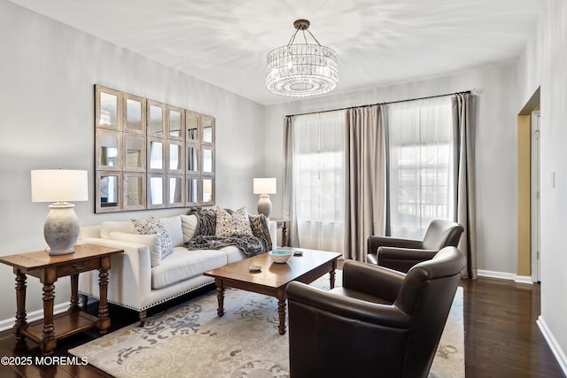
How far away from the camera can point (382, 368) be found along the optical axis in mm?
1517

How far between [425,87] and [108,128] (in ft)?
13.4

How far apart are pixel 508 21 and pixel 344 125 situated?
8.06ft

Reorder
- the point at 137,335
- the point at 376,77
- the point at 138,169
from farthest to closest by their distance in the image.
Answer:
1. the point at 376,77
2. the point at 138,169
3. the point at 137,335

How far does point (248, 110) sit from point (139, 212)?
266 cm

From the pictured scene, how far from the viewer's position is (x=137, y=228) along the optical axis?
3188mm

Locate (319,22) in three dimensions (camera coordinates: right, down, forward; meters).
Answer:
(0.33, -1.53, 2.99)

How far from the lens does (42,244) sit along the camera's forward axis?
2.96 meters

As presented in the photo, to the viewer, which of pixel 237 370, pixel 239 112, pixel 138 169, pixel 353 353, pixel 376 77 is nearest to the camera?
pixel 353 353

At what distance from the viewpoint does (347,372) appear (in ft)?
5.25

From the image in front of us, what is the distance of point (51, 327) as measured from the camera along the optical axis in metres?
2.31

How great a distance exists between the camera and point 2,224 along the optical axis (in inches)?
105

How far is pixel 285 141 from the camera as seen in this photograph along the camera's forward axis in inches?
223

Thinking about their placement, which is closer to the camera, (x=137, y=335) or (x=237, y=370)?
(x=237, y=370)

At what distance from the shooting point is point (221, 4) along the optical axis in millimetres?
2713

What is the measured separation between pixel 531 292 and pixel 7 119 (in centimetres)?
537

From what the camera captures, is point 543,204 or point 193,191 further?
point 193,191

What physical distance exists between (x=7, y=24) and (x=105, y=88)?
2.89ft

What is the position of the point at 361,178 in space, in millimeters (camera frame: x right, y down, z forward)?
(1178, -160, 4887)

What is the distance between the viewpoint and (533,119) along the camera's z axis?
153 inches

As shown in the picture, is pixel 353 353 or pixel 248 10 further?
pixel 248 10

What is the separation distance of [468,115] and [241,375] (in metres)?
4.02

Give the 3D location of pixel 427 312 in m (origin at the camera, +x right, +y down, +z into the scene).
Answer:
(0.65, 0.56, 1.48)
